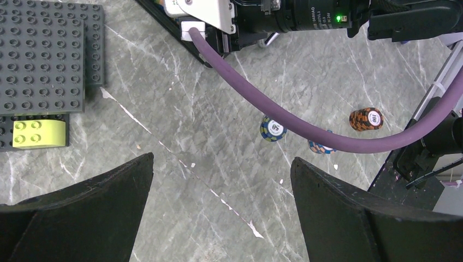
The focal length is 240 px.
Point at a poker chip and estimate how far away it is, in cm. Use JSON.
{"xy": [365, 118], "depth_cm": 40.6}
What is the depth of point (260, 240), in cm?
35.2
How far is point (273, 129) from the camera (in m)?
0.379
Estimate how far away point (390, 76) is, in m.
0.479
